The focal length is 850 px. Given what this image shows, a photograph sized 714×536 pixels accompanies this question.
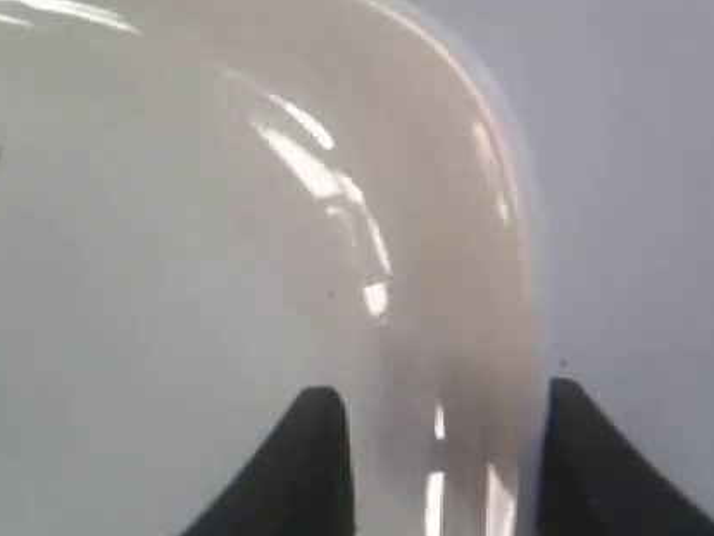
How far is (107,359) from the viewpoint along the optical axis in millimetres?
159

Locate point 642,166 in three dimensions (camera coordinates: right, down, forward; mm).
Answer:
(47, -17, 138)

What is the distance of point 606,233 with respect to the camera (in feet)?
0.460

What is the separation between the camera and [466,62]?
15.1cm

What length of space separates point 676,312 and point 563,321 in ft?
0.061

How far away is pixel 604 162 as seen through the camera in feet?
0.463

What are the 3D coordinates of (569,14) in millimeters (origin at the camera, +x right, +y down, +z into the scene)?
(37, -44, 145)

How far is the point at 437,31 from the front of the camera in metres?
0.154

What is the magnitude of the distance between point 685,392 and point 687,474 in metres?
0.013

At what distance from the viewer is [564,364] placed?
0.463 feet

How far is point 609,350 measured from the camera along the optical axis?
139 millimetres

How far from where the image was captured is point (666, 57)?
13.7 centimetres

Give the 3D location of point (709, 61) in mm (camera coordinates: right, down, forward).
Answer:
(57, -33, 134)

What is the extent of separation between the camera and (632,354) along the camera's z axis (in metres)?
0.137
